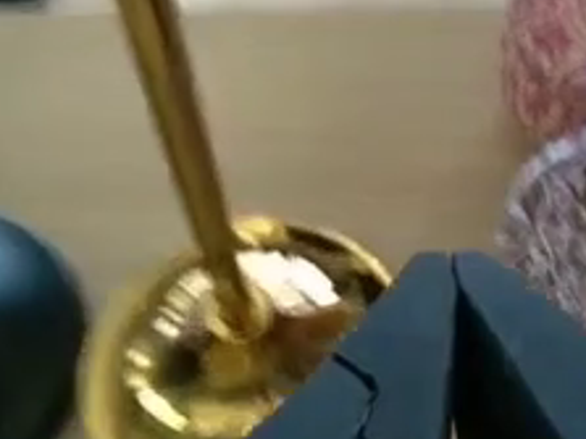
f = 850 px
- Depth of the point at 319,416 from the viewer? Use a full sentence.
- The estimated depth of the point at 319,416 from the camera is 66 mm.
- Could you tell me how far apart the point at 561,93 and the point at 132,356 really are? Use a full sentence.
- Measured in 3D, the distance from the point at 561,93 to the point at 132,356 is 99 mm.
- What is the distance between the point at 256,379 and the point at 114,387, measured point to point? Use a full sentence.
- From the point at 256,379 to the point at 114,387 it is 29 mm.
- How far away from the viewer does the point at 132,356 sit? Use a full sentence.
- Looking through the camera, the point at 132,356 is about 170 mm away.
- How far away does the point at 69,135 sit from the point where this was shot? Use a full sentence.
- In camera coordinates, the point at 69,135 has a depth of 213 mm.
